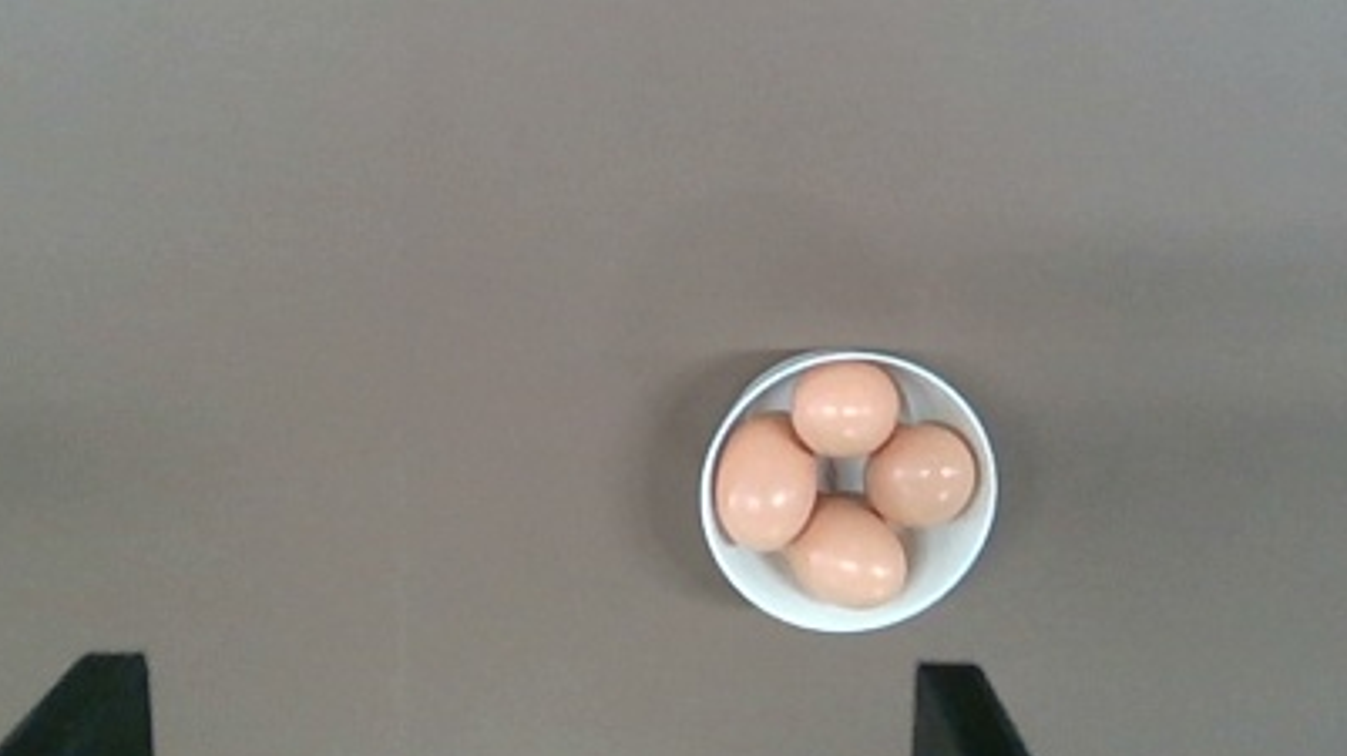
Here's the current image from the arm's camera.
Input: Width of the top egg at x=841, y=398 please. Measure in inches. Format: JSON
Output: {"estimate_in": 1.6}
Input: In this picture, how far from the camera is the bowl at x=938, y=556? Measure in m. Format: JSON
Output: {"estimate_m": 0.541}
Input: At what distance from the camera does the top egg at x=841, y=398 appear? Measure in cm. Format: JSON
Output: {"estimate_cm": 50.5}
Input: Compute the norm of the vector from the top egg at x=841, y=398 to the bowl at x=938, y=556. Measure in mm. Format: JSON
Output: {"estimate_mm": 92}
